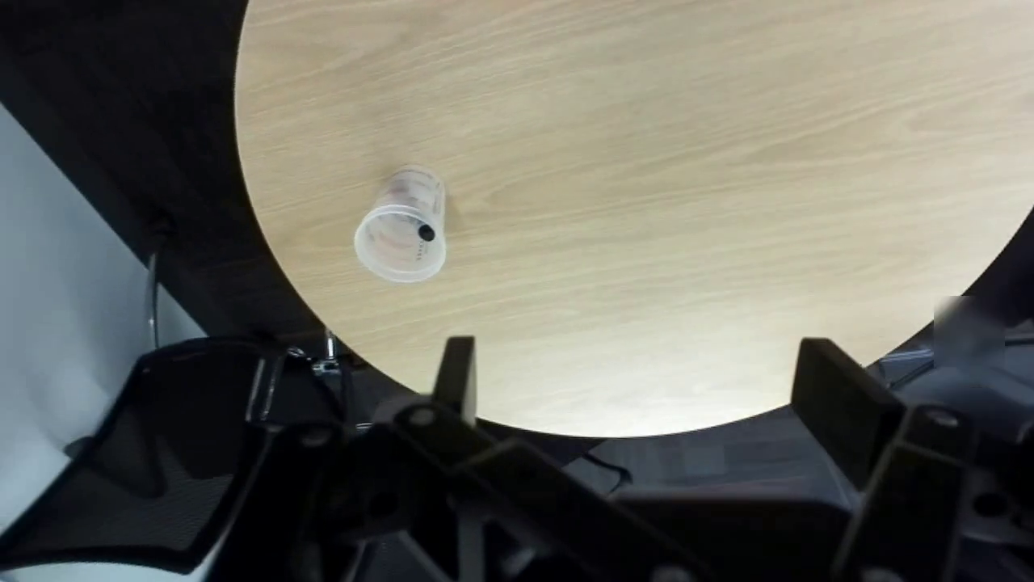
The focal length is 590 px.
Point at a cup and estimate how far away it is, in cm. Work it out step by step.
Position in the image: (388, 255)
Edges: (400, 170), (400, 282)
Apparent size = 282 - 170 = 112 px
Physical size ~ 12.9 cm
Depth = focal length * physical size / apparent size = 590 * 12.9 / 112 = 68.0 cm
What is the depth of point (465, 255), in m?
0.747
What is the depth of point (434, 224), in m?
0.609
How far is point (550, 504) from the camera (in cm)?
8.4
